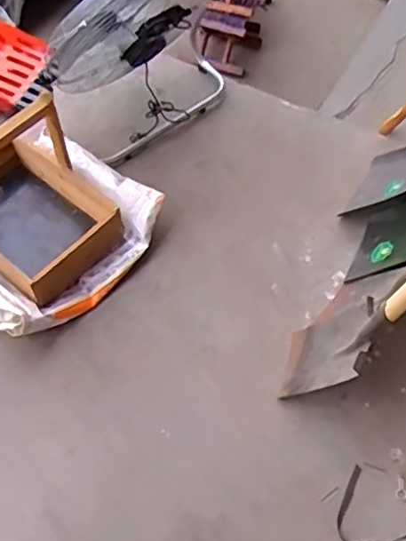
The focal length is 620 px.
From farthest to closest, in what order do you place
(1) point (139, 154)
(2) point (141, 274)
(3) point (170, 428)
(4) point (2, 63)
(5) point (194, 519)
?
(4) point (2, 63) → (1) point (139, 154) → (2) point (141, 274) → (3) point (170, 428) → (5) point (194, 519)

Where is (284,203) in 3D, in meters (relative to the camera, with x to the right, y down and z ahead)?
(0.229, -0.186, 1.746)

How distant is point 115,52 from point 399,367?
3.594ft

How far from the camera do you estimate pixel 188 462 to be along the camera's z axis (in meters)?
1.409

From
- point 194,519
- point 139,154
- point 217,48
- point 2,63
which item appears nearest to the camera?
point 194,519

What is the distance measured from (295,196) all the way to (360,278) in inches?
13.13

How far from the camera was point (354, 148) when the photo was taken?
183.6 centimetres

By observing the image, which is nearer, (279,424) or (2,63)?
(279,424)

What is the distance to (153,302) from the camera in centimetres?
162.2

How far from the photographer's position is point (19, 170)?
173.6cm

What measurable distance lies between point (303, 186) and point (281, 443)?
740 mm

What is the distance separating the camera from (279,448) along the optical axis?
4.642 feet

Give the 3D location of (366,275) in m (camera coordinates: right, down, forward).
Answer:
(0.403, 0.014, 1.540)

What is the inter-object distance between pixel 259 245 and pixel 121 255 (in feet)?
1.237

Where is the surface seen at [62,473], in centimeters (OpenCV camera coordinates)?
(-32.2, 46.5, 139.4)

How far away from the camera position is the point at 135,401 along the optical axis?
1.498m

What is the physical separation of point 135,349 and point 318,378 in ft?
1.539

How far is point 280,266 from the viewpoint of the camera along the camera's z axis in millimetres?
1659

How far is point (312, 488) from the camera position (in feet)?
4.445

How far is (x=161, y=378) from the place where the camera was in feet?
5.012

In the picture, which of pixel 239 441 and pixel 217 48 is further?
pixel 217 48

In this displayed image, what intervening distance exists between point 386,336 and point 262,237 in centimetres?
41.7

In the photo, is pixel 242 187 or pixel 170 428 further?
pixel 242 187
